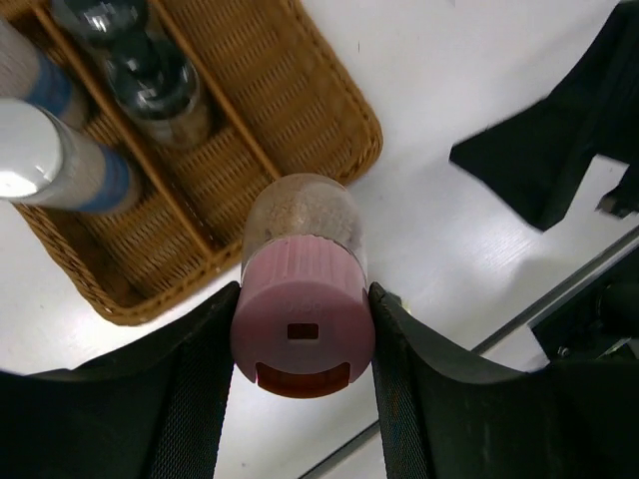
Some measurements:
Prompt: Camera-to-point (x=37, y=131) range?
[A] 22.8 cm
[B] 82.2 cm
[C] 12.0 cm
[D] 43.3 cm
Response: A

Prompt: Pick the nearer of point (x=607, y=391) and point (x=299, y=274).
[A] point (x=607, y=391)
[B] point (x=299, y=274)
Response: A

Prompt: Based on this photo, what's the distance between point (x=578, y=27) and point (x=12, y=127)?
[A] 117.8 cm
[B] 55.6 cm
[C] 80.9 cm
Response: B

